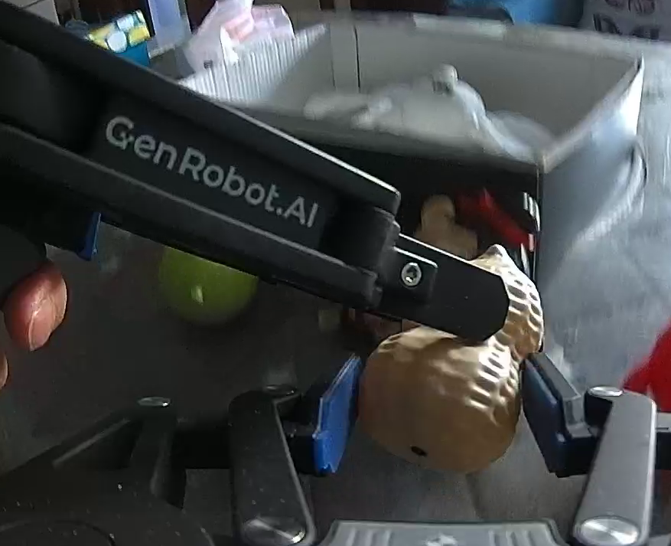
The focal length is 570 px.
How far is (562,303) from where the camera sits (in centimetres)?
25.2

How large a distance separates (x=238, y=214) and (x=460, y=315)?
59 millimetres

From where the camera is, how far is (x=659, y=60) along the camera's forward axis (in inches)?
19.13

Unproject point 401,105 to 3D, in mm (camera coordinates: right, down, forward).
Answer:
(43, -114, 375)

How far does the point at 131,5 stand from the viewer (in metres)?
3.469

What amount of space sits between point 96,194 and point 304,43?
42.7 centimetres

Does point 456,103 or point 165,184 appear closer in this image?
point 165,184

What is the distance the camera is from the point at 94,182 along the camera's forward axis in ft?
0.224

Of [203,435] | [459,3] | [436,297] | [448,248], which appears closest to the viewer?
[203,435]

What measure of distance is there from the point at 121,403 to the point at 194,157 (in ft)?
0.699

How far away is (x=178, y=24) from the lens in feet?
12.079

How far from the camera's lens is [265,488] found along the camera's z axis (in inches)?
2.73

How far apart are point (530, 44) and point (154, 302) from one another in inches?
11.95

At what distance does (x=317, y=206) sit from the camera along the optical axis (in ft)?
0.283

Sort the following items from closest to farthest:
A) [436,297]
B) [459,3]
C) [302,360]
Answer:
[436,297] → [302,360] → [459,3]

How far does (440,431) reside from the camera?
117mm

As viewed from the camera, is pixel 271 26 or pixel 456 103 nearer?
pixel 456 103

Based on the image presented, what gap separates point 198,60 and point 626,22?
1322 mm

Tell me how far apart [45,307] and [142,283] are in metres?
0.218

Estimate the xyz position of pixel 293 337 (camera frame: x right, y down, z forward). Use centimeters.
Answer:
(-2.0, 3.0, 27.0)

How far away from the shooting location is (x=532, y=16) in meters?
1.310

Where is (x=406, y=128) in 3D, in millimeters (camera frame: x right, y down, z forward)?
(47, -98, 375)

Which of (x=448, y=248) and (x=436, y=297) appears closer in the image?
(x=436, y=297)
